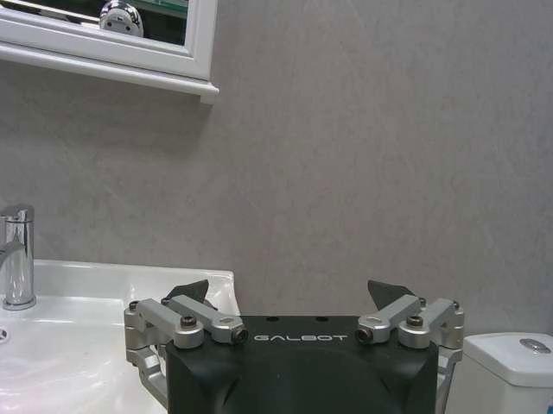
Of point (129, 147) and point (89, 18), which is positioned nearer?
point (89, 18)

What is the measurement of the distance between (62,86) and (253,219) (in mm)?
464

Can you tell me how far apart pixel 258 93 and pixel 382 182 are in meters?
0.367

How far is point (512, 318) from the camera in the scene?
3.252 feet

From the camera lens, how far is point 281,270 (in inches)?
31.92

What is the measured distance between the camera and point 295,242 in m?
0.807

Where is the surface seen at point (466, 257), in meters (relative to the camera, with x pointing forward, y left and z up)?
(0.919, -0.537, -0.131)

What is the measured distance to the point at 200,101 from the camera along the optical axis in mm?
690

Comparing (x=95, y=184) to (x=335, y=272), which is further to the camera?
(x=335, y=272)

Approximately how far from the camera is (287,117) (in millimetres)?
752

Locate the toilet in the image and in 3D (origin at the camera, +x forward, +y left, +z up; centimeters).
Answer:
(510, 361), at (82.6, -59.4, -37.9)

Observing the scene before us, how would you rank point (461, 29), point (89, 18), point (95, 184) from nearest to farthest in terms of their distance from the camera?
point (89, 18), point (95, 184), point (461, 29)

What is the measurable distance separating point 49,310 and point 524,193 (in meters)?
1.187

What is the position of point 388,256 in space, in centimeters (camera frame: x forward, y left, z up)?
(86.6, -30.2, -12.1)

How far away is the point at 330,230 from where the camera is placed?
820 millimetres

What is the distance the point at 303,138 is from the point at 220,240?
0.299 metres

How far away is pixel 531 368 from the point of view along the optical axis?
81.5 centimetres

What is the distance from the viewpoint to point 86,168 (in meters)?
0.673
